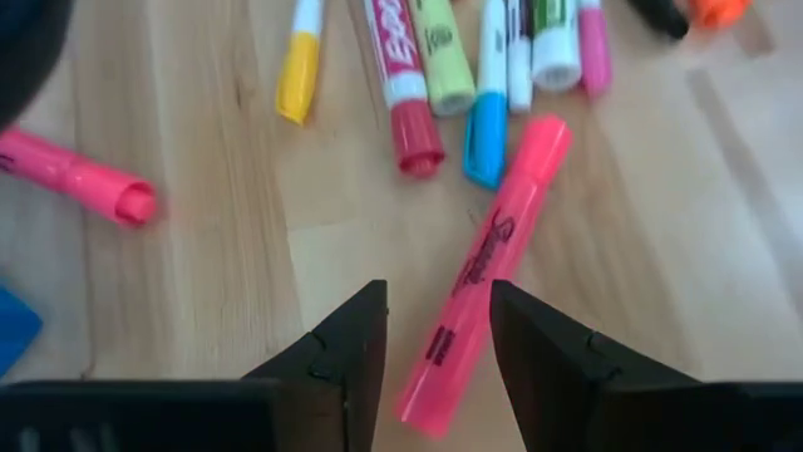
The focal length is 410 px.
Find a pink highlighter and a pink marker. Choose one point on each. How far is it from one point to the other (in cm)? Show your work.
Pink highlighter: at (458, 339), depth ≈ 13.0 cm
Pink marker: at (414, 131), depth ≈ 14.9 cm
Gap across the image ≈ 7.2 cm
Depth gap = 14.9 - 13.0 = 1.9 cm
Total distance = √(gap across the image² + depth gap²) = √(7.2² + 1.9²) = 7.4 cm
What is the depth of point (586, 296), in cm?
15.0
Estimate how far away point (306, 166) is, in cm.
16.2
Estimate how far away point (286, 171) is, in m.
0.161
